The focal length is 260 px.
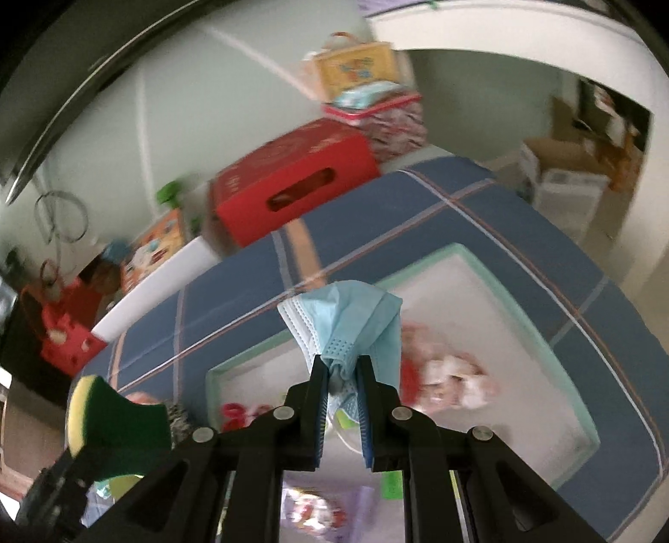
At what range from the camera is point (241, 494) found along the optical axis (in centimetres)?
4.0

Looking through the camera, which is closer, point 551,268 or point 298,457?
point 298,457

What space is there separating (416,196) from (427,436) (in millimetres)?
340

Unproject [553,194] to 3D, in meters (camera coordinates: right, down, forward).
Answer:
(0.463, -0.177, 0.401)

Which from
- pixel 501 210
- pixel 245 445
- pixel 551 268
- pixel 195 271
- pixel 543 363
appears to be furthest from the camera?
pixel 195 271

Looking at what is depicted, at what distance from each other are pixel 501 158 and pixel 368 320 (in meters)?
1.236

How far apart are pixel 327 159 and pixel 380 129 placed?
168 mm

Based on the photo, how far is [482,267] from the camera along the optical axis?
21.0 centimetres

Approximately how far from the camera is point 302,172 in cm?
48.4

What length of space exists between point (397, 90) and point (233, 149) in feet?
1.454

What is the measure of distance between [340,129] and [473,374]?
1.776ft

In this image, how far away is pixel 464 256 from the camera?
0.764 ft

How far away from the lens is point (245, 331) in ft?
0.982

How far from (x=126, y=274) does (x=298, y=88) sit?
0.649 m

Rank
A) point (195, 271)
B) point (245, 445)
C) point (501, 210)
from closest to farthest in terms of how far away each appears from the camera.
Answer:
point (245, 445) < point (501, 210) < point (195, 271)

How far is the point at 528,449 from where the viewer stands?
12.5 cm

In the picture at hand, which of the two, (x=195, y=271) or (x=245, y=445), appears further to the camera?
(x=195, y=271)

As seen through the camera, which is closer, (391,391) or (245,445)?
(245,445)

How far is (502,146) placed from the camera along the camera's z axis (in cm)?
91.4

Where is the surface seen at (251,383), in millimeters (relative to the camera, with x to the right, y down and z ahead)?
(-88, 115, 247)

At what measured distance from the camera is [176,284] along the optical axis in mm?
450

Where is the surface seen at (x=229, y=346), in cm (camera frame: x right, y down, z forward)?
(-12.8, 8.9, 29.3)

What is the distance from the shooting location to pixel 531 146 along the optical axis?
15.90 inches
